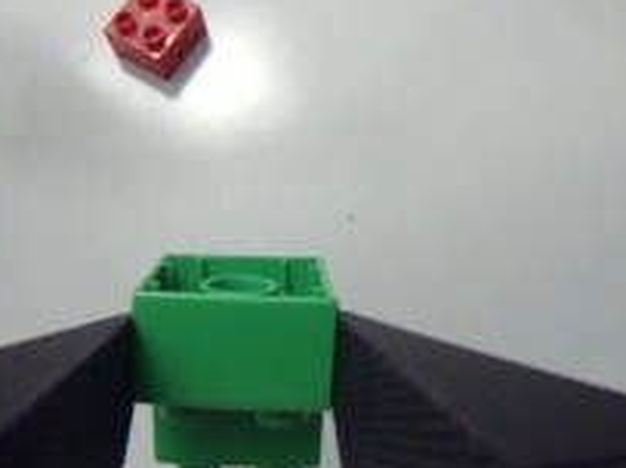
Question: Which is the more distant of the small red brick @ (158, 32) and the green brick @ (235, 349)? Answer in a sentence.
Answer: The small red brick is the farther one.

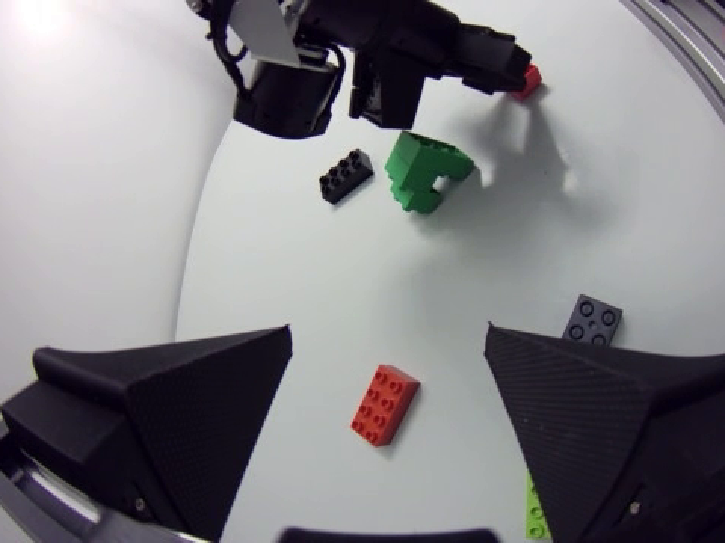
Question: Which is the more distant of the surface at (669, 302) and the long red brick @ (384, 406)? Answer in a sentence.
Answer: The long red brick @ (384, 406) is the farther one.

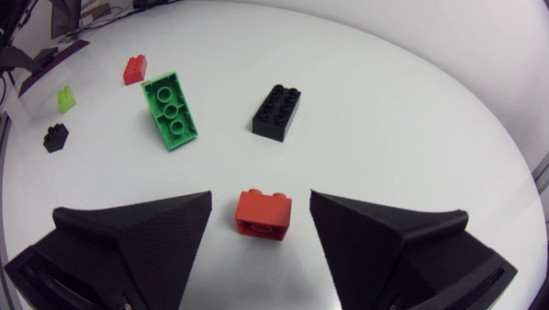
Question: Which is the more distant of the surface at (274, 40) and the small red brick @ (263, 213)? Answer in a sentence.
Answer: The surface at (274, 40) is the farther one.

